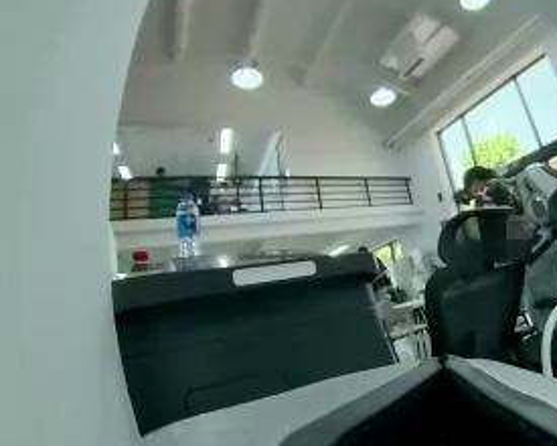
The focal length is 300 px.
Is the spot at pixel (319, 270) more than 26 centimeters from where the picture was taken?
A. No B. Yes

B.

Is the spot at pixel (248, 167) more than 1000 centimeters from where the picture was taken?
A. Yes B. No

B.

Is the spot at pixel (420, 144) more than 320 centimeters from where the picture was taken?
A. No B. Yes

B.

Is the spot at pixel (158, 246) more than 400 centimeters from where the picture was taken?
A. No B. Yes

B.

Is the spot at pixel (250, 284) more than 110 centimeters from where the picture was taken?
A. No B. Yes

A.

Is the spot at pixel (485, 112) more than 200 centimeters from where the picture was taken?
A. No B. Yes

B.

